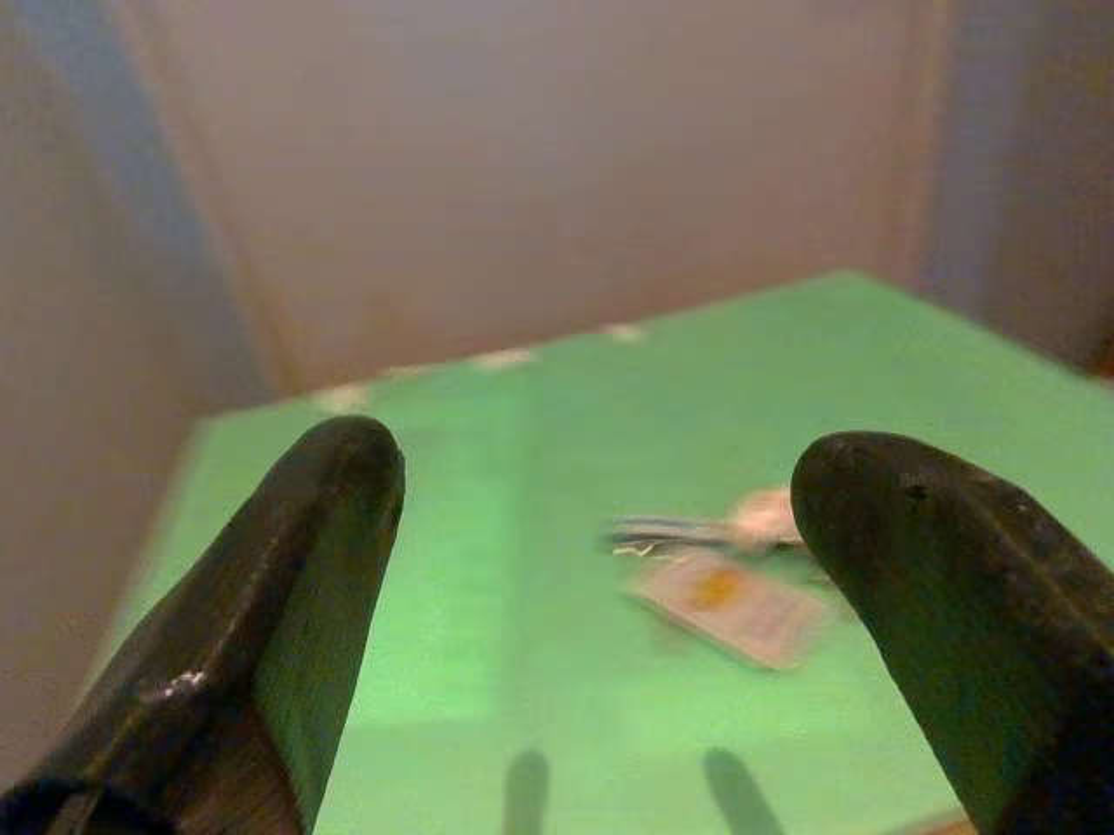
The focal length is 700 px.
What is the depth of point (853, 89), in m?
0.847
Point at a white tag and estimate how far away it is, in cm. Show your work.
Location: (763, 618)
Edges: (656, 562), (811, 643)
Span in the image = √((811 - 656)² + (643 - 562)²) = 175 px
Actual span ≈ 9.0 cm
Depth = focal length × actual span / span in the image = 700 × 9.0 / 175 = 36.0 cm
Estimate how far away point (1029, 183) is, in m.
0.896
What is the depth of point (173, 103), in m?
0.852
